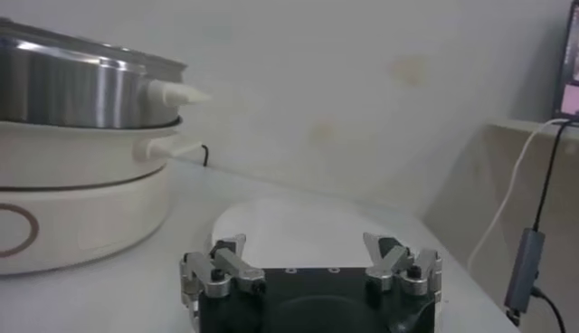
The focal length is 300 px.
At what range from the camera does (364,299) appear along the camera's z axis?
0.139m

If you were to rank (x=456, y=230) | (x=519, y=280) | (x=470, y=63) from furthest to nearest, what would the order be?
(x=456, y=230)
(x=470, y=63)
(x=519, y=280)

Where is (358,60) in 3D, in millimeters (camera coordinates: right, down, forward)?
(139, -231, 631)

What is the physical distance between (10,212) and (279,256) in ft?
0.904

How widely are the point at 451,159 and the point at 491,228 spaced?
198 millimetres

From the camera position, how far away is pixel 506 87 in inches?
24.90

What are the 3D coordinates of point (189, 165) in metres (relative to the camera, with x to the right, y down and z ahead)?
(-0.238, -0.011, 0.690)

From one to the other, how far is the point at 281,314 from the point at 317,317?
0.62 inches

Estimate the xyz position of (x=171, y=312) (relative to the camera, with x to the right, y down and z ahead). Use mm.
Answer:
(-112, 132, 276)

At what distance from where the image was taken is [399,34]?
2.016ft

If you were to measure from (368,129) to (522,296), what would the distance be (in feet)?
1.298

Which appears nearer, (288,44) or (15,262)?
(15,262)

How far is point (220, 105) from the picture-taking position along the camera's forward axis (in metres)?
0.666

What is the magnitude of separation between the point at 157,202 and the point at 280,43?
0.425 meters

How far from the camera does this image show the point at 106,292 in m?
0.281

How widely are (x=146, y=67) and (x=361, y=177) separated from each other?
51.7 centimetres

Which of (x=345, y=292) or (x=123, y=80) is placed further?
(x=123, y=80)

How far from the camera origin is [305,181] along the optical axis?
0.703 m

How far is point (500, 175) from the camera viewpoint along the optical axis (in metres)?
0.677

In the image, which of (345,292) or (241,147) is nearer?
(345,292)

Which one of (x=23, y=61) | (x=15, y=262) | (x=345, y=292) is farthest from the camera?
(x=15, y=262)

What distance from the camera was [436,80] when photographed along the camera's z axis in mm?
634

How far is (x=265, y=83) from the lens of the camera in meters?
0.652
